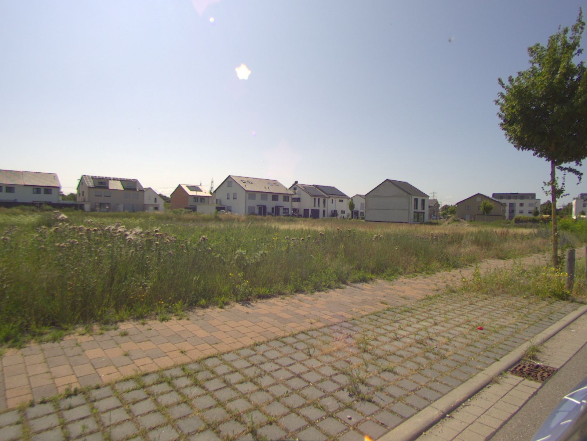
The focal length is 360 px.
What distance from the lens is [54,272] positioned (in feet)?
15.2

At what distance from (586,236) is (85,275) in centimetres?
2764

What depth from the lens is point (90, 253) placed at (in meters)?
5.04

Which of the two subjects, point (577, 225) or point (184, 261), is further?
point (577, 225)

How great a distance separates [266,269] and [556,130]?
7.39 meters

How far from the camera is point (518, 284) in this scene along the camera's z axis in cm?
772

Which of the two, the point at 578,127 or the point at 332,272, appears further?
the point at 578,127

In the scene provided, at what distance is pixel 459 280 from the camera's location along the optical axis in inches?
322

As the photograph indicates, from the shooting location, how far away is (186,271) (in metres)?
5.52

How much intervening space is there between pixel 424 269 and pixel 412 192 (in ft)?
242

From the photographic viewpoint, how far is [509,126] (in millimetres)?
9067

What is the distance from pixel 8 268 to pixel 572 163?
11.0 metres

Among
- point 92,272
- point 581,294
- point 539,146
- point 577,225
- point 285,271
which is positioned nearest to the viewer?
point 92,272

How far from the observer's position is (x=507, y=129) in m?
9.23

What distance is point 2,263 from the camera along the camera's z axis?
14.3 ft

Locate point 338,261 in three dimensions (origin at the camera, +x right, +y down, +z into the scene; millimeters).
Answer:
(953, 837, 7800)

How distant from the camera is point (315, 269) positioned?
7348 millimetres

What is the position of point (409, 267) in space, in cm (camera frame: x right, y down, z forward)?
(285, 112, 906)

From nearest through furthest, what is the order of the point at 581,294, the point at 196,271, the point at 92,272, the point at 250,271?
the point at 92,272
the point at 196,271
the point at 250,271
the point at 581,294

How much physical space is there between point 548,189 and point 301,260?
20.3 ft

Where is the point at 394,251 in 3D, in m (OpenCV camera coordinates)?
(2.64, 0.77, 9.64)

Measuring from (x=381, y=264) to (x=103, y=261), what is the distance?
601cm

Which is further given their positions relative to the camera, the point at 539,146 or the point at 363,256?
the point at 539,146
